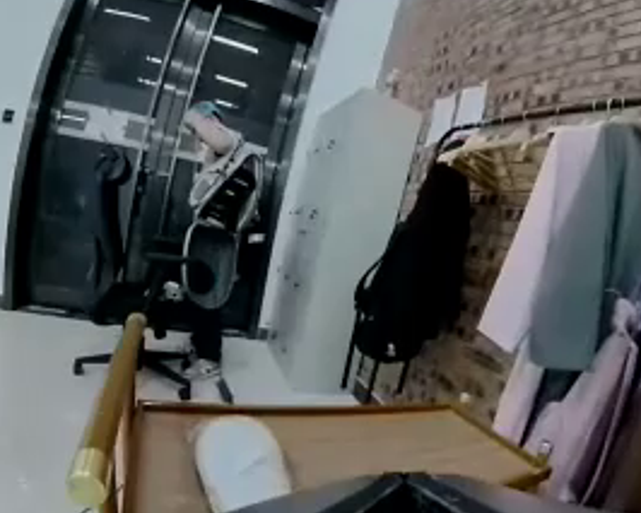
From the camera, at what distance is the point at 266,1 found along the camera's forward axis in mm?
2630

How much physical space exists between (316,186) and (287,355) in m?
1.090

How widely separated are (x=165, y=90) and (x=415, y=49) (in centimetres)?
185.1

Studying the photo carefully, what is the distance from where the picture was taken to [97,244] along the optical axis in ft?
5.636

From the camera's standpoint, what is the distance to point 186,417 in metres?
0.530

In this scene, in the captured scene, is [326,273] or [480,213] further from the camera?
[326,273]

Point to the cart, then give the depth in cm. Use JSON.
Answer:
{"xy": [367, 444], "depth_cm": 54.8}

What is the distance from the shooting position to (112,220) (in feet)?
5.487

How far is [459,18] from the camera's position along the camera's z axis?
1.958 m

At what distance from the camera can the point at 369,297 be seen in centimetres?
145.2

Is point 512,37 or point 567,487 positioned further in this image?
point 512,37

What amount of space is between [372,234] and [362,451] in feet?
5.444

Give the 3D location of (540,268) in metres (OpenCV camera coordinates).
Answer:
(0.427, 0.016, 0.627)

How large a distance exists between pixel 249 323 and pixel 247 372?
707 millimetres

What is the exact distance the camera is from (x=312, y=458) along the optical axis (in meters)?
0.481

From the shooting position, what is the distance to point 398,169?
2.114 m

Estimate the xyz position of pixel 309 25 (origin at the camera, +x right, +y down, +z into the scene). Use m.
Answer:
(-0.144, -1.881, 2.795)

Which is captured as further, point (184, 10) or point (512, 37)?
point (184, 10)

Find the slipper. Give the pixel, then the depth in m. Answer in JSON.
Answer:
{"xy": [247, 463], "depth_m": 0.399}
